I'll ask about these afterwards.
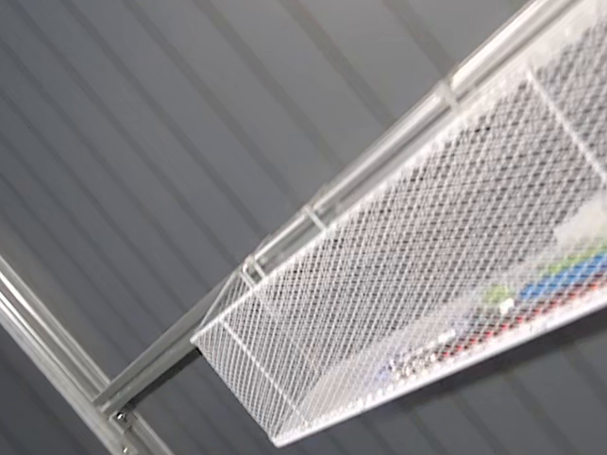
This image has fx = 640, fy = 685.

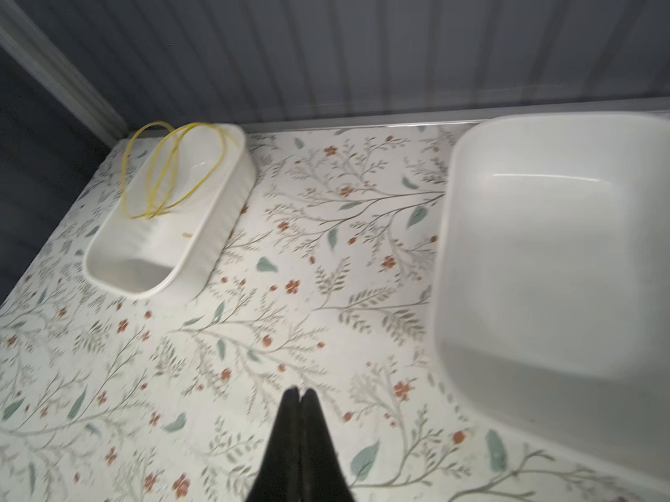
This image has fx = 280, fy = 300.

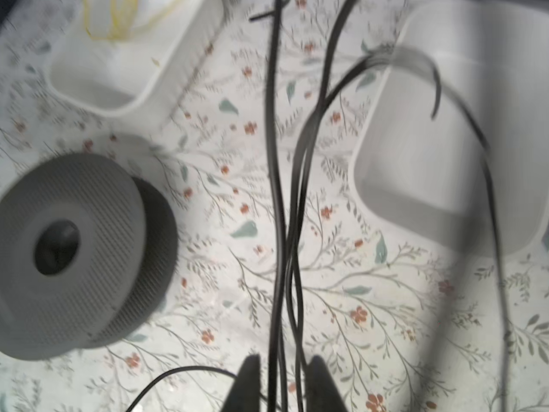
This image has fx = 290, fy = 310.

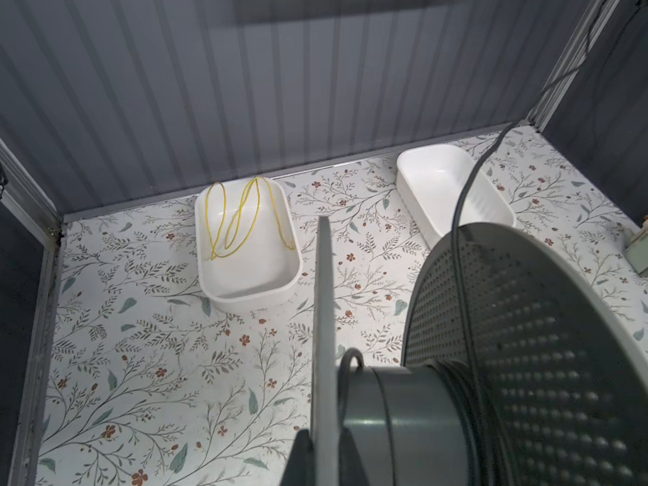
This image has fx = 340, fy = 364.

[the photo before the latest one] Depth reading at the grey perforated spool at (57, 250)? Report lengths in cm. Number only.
31.8
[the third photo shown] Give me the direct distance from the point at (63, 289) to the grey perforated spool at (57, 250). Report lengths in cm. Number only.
5.1
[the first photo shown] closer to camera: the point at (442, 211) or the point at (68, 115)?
point at (442, 211)
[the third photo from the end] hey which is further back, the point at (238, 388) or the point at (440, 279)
point at (238, 388)
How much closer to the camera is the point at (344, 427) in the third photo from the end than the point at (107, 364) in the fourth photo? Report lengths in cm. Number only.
25.2
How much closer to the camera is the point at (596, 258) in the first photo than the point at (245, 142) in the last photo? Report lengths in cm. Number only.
39.7
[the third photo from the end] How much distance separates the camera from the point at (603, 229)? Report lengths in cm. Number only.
27.6
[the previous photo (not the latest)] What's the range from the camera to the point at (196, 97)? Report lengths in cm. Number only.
40.3
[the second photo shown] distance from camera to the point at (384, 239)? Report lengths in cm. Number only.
31.9
